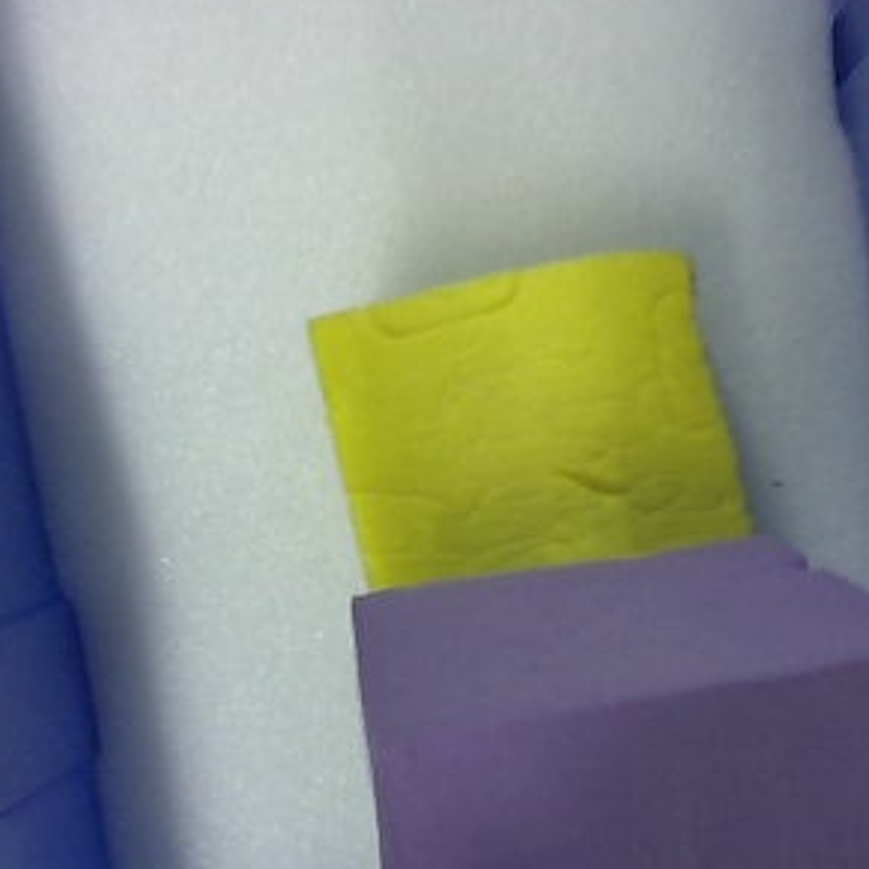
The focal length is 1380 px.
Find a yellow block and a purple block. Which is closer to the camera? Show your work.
Yellow block: at (530, 419), depth ≈ 21.5 cm
Purple block: at (661, 849), depth ≈ 13.5 cm
Compare the depths: 13.5 < 21.5
Answer: purple block
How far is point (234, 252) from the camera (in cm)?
27.3
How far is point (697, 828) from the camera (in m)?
0.14
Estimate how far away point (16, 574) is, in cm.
26.2
